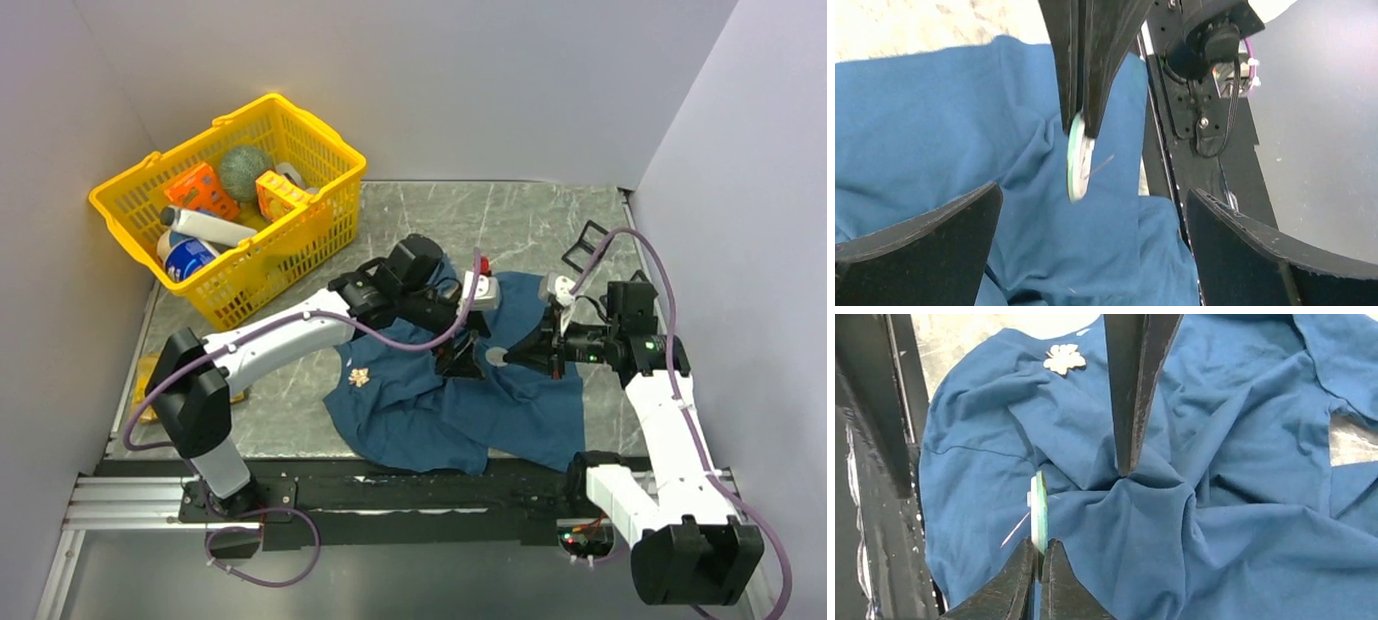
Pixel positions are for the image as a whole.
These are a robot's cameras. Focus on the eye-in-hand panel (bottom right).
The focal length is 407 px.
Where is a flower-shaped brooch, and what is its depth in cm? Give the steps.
Pixel: (1064, 357)
Opposite edges: (1044, 367), (1079, 352)
Size in pixels = sqrt((1079 - 1044)^2 + (367 - 352)^2) = 38 px
Actual size: about 4.1 cm
Depth = focal length * actual size / size in pixels = 407 * 4.1 / 38 = 43.9 cm
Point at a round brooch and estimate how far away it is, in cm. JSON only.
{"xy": [1041, 513], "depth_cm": 14.1}
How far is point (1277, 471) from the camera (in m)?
0.342
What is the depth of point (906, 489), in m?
0.155
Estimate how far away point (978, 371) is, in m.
0.426
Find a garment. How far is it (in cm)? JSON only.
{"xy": [1213, 523], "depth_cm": 28.2}
